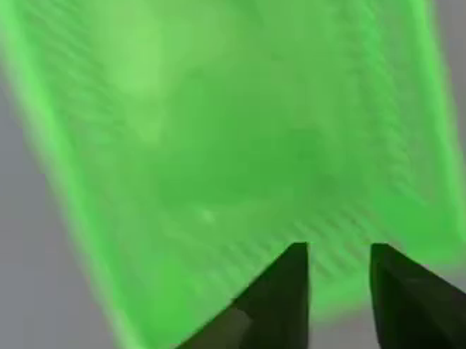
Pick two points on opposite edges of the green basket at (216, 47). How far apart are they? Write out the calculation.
Physical size ≈ 15.2 cm
Opposite edges: (36, 145), (439, 56)
Size in pixels = √((439 − 36)² + (145 − 56)²) = 413 px
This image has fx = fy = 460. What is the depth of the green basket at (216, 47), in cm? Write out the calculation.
Distance = focal length × physical size ÷ size in pixels = 460 × 15.2 ÷ 413 = 16.9 cm
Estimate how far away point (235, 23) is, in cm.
16.2
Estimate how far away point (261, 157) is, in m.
0.172
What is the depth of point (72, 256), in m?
0.167
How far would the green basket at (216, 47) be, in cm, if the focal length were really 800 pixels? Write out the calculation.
Distance = focal length × physical size ÷ size in pixels = 800 × 15.2 ÷ 413 = 29.4 cm
